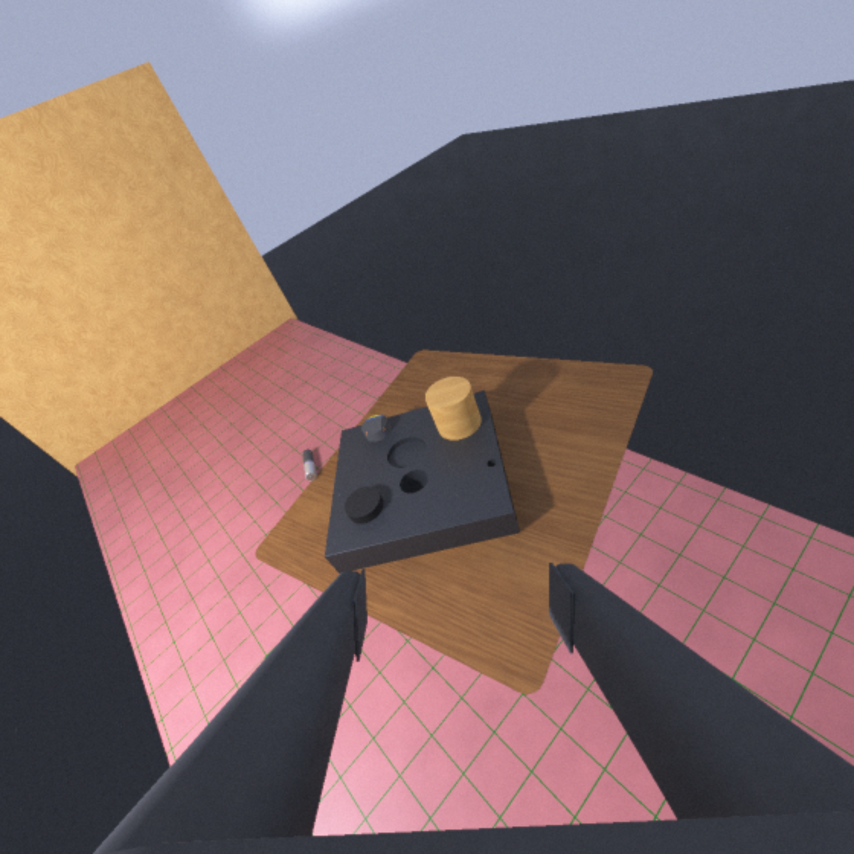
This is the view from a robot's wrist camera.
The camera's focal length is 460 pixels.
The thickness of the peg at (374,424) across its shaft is 3.4 centimetres.
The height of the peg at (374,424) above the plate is 1.3 centimetres.
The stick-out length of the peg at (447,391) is 5.0 centimetres.
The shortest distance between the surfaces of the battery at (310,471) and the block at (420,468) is 4.5 centimetres.
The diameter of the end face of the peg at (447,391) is 5.2 centimetres.
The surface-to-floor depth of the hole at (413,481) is 2.0 centimetres.
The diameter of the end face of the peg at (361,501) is 4.0 centimetres.
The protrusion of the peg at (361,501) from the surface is 1.2 centimetres.
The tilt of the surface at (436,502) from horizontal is 0 deg.
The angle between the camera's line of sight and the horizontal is 40 deg.
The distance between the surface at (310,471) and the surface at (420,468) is 16.9 centimetres.
